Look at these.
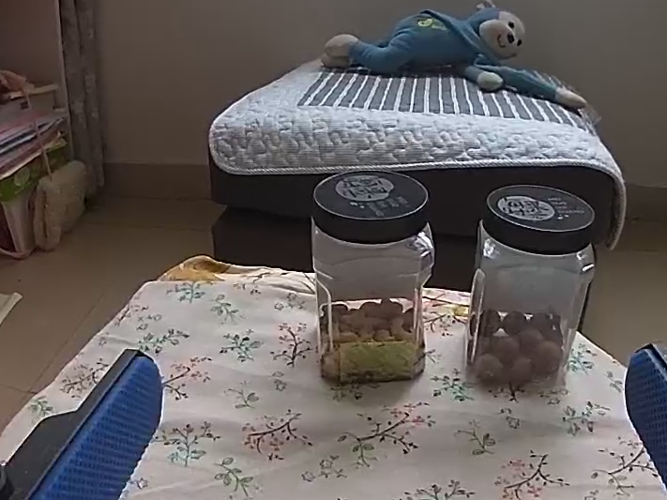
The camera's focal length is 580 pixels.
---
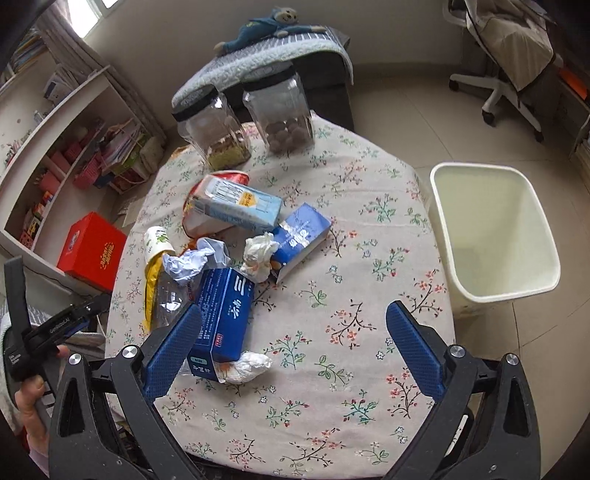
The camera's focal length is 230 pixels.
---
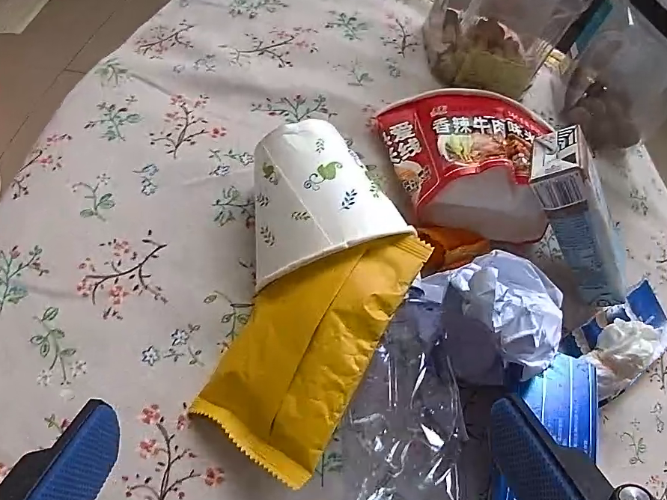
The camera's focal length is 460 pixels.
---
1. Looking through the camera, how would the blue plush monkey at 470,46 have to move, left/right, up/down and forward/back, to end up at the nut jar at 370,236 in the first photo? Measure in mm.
156 millimeters left; 300 millimeters down; 589 millimeters back
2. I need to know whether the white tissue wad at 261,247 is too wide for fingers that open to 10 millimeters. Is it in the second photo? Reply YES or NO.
YES
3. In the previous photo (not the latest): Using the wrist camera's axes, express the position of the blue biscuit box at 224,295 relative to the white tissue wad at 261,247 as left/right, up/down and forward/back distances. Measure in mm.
42 millimeters left; 55 millimeters down; 12 millimeters back
